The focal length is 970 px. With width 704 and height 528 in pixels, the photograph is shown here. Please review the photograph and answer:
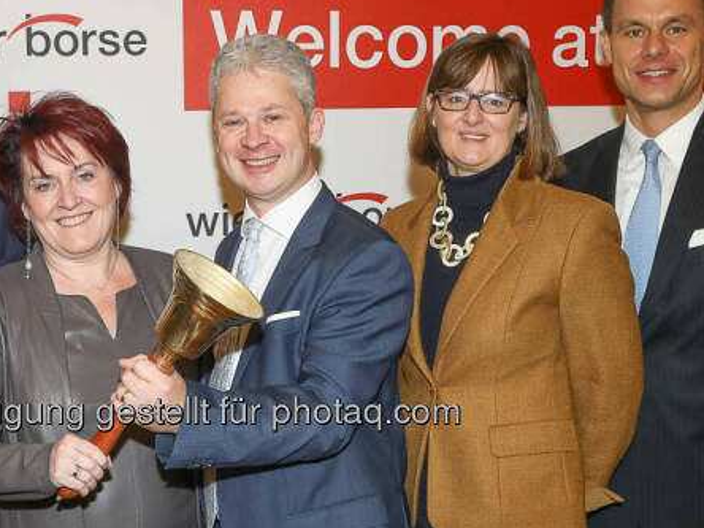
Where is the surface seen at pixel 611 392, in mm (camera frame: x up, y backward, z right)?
(-316, -2519, 617)

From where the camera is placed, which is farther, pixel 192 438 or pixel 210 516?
pixel 210 516

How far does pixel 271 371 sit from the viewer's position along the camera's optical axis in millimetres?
2161

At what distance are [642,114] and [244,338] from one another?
4.48 feet

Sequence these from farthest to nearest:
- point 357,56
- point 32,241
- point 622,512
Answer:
point 357,56 > point 622,512 > point 32,241

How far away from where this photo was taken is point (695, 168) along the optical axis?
2803 mm

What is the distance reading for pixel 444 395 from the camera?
243cm

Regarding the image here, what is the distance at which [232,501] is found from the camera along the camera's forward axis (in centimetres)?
222

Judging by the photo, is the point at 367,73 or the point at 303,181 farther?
the point at 367,73

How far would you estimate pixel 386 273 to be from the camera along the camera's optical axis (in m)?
2.19

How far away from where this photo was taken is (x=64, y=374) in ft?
6.79

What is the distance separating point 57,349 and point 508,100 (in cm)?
125

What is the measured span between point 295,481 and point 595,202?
3.27 ft

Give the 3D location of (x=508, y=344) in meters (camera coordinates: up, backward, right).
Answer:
(-0.19, -2.40, 0.36)

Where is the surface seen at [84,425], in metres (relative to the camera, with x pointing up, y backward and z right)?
(-0.36, -2.07, -0.59)

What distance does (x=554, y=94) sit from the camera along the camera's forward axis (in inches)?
161

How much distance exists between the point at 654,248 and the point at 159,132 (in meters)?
1.77

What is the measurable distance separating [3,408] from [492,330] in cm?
115

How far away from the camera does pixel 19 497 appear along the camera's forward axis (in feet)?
6.30

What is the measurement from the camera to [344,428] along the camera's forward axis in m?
2.10

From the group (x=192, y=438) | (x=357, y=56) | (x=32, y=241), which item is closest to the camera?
(x=192, y=438)

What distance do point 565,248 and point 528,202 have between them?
148mm

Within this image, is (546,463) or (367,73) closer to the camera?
(546,463)
